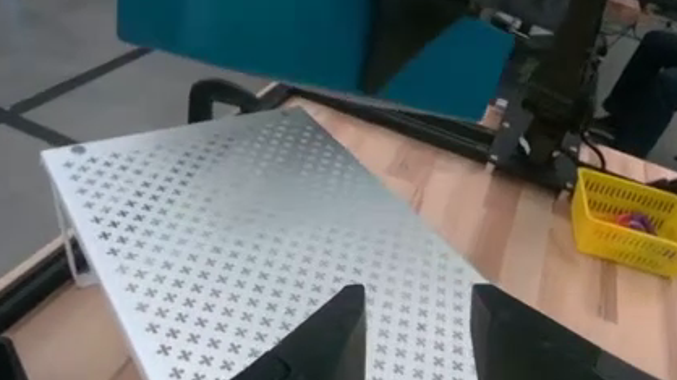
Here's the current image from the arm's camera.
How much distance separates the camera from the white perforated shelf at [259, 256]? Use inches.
Around 13.5 in
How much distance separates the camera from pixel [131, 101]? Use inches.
Around 90.8 in
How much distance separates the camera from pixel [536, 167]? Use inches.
Around 27.8 in
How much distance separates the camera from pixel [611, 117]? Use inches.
Around 88.7 in
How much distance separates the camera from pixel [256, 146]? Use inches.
Around 17.3 in
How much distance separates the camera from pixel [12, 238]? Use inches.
Around 63.0 in
